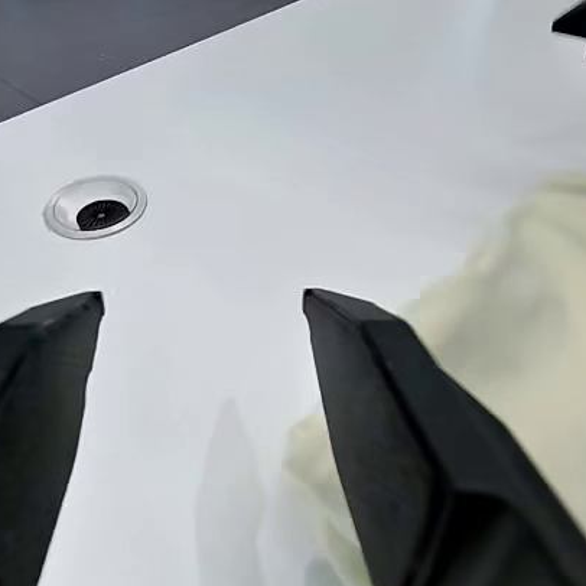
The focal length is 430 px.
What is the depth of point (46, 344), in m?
0.07
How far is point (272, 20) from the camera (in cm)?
50.2
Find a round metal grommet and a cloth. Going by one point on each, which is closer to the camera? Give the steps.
Round metal grommet: at (95, 207), depth ≈ 28.2 cm
Cloth: at (563, 322), depth ≈ 19.2 cm
Depths: 19.2 < 28.2
Closer: cloth
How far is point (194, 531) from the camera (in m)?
0.15
